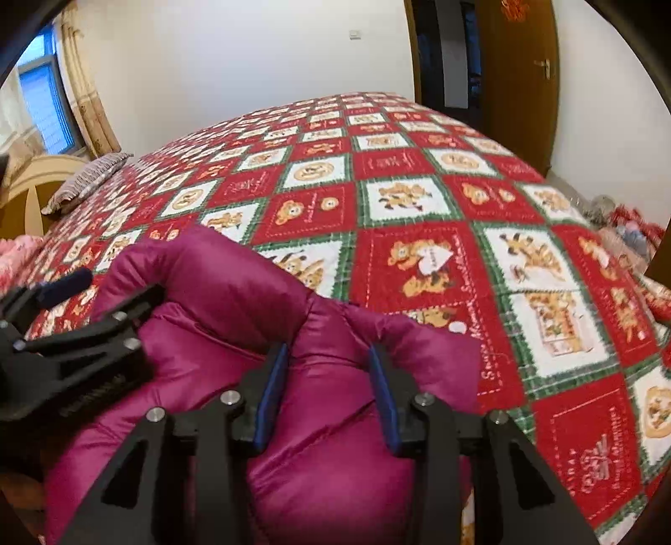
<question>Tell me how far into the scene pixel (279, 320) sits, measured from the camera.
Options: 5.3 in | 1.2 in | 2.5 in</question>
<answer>5.3 in</answer>
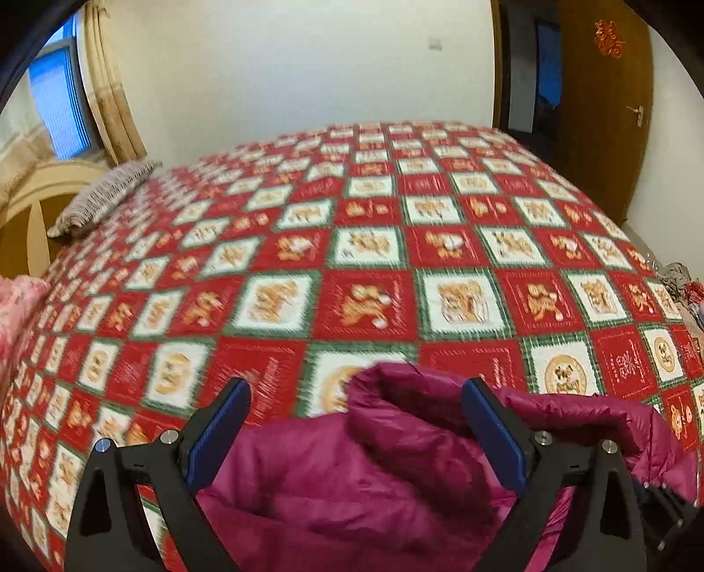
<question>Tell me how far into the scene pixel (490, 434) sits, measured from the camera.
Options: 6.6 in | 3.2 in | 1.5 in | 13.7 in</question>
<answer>3.2 in</answer>
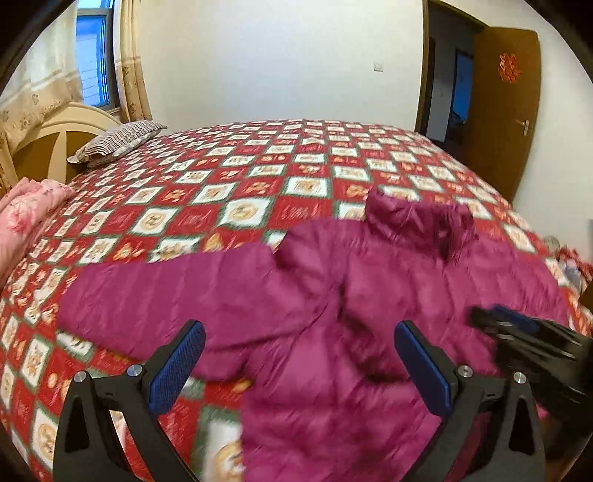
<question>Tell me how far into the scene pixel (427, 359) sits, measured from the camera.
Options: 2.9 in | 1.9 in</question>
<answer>2.9 in</answer>
